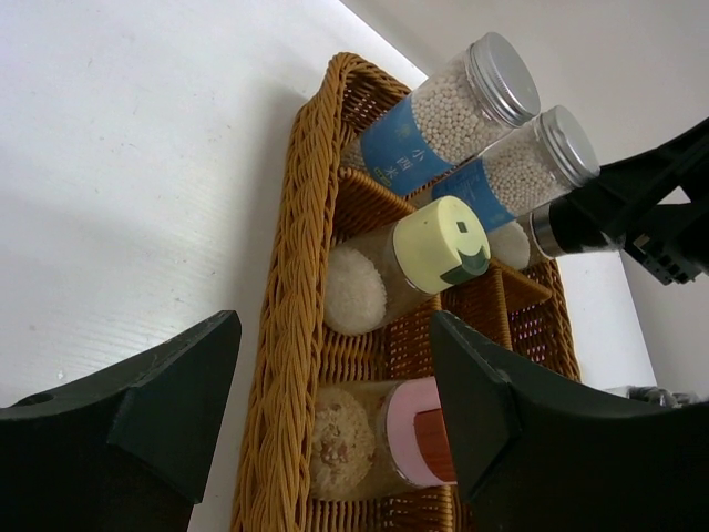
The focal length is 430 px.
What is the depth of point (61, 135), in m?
0.231
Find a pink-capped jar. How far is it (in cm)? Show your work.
Pixel: (380, 440)
Endpoints: (376, 382), (383, 495)
Span in the image = √((383 − 376)² + (495 − 382)²) = 113 px
Actual span ≈ 5.3 cm
Distance from the camera = focal length × actual span ÷ span in the image = 430 × 5.3 ÷ 113 = 20.2 cm
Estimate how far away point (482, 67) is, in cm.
24.3
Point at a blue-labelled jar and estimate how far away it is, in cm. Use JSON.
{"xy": [483, 96], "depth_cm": 24.8}
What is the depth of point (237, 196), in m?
0.292
